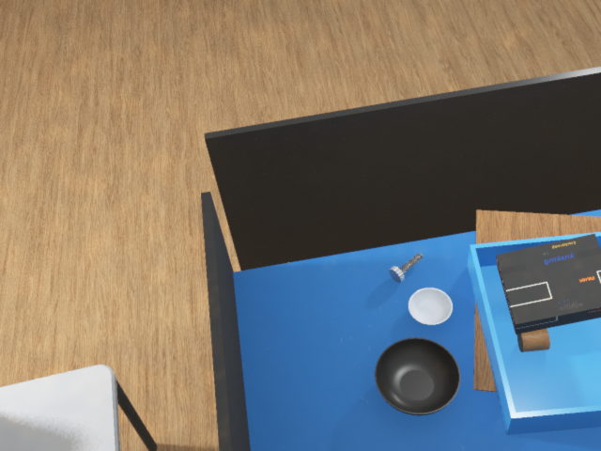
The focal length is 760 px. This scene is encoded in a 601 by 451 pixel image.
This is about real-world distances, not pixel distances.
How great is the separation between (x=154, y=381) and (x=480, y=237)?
1.13 meters

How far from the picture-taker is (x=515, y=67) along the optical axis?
3048mm

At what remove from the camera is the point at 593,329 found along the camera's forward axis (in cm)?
156.0

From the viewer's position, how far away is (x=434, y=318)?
161.5 centimetres

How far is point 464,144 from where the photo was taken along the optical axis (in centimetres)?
195.5

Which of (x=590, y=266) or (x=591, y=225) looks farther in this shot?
(x=591, y=225)

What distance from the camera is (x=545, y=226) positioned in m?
1.74

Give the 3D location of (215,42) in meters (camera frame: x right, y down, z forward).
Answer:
(-0.375, -0.806, 3.340)

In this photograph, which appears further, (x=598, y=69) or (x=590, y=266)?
(x=598, y=69)

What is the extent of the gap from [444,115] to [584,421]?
0.80m

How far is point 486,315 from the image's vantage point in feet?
5.00

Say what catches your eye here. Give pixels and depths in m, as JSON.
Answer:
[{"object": "cylinder", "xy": [533, 340], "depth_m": 1.511}]

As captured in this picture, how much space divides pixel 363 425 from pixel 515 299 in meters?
0.39

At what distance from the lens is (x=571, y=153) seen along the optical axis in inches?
80.34

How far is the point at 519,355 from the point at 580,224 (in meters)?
0.38

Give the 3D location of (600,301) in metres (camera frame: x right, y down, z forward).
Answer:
(0.575, 0.145, 1.451)

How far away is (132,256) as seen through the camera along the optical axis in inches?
103.69

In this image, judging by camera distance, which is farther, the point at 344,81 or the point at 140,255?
the point at 344,81
